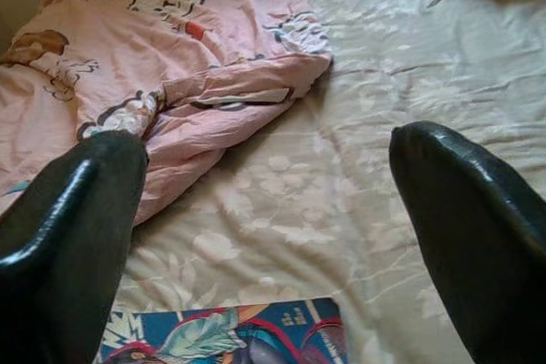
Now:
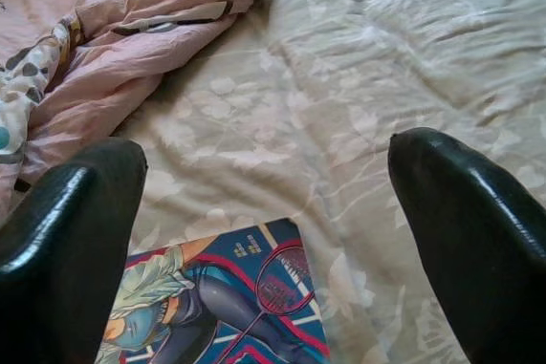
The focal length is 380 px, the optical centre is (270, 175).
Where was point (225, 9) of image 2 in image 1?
[287, 94]
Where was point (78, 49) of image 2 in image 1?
[161, 116]
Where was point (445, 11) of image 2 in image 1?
[481, 119]
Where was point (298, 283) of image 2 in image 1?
[335, 357]
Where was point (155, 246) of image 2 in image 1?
[212, 303]
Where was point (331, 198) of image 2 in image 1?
[367, 281]
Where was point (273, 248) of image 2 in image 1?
[316, 323]
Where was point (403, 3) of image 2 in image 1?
[443, 106]
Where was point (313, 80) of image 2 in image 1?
[359, 170]
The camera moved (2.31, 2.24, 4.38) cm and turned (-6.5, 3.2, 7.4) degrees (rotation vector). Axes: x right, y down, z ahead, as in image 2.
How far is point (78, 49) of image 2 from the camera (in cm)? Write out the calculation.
Match in image 1: (161, 116)
Lens distortion: small
Corrected for the turn = (161, 116) rotated by (6.5, -3.2, -7.4) degrees = (125, 86)
Shift in x = 125 − 78 = 47 px
Pixels from centre = 125 − 270 = -145 px
Depth = (focal length × move right − pixels from centre × move ahead) / shift = (380 × 2.31 − (-145) × 4.38) / 47 = (877.8 − (-635.1)) / 47 = 1512.9 / 47 = 32.2 cm
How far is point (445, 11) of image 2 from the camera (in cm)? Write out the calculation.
Match in image 1: (481, 119)
Lens distortion: small
Corrected for the turn = (481, 119) rotated by (6.5, -3.2, -7.4) degrees = (448, 51)
Shift in y = 51 − 11 = 40 px
Pixels from centre = 51 − 175 = -124 px
Depth = (focal length × move down − pixels from centre × move ahead) / shift = (380 × 2.24 − (-124) × 4.38) / 40 = (851.2 − (-543.12)) / 40 = 1394.32 / 40 = 34.9 cm
